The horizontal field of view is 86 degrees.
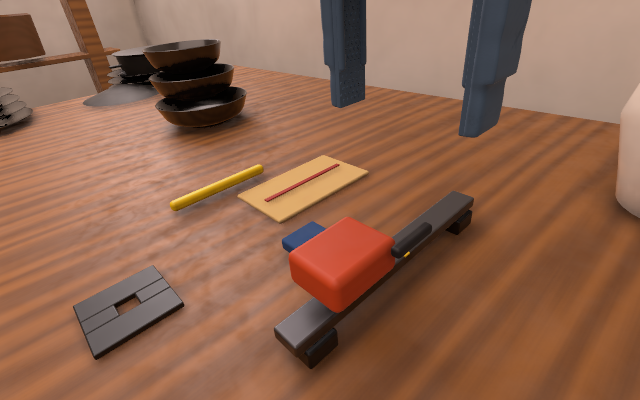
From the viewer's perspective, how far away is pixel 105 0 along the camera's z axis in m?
2.771

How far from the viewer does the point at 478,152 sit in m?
0.713

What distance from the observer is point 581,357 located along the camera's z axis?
0.324 meters

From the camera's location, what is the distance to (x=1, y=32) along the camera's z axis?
194.1 cm

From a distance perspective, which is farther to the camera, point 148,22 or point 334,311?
point 148,22

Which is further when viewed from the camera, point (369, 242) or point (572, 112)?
point (572, 112)

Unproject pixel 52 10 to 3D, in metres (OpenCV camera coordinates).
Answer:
(-1.996, -1.414, 2.577)

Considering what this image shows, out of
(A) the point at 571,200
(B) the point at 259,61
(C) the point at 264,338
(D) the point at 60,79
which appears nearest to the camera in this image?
(C) the point at 264,338

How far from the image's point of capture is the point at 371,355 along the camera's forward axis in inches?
13.51

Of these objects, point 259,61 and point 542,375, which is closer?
point 542,375

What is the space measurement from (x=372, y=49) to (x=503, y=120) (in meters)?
0.694

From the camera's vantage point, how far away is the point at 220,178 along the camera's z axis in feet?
2.318

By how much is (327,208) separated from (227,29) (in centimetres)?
188.2

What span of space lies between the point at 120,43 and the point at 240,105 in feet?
8.736

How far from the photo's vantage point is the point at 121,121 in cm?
111.6

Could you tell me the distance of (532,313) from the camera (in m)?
0.370

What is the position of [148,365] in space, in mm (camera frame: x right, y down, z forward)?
(-176, 170, 354)

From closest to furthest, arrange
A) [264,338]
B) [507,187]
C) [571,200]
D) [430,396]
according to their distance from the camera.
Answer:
1. [430,396]
2. [264,338]
3. [571,200]
4. [507,187]

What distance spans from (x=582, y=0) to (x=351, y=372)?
105.0cm

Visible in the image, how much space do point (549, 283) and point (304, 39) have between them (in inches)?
59.91

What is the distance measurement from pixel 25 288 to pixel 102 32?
3113mm

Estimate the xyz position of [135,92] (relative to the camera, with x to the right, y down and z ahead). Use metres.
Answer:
(-0.724, -0.422, 1.355)

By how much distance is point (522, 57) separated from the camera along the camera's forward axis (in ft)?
3.289
